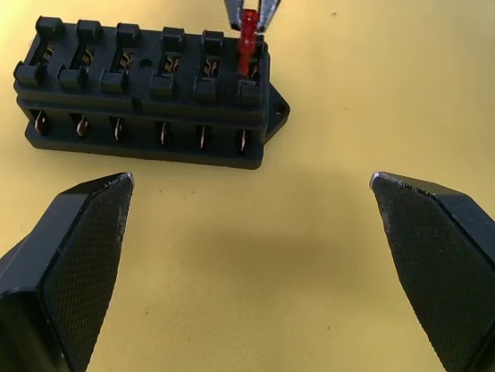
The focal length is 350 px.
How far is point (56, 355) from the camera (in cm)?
6.2
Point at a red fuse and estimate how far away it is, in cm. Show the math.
Position in the image: (247, 46)
Edge pixels: (243, 75), (250, 10)
Size in the image = √((250 - 243)² + (75 - 10)²) = 65 px
Real size ≈ 2.4 cm
Distance = focal length × real size / size in the image = 350 × 2.4 / 65 = 12.9 cm
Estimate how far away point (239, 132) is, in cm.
13.8
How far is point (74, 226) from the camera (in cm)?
6.7
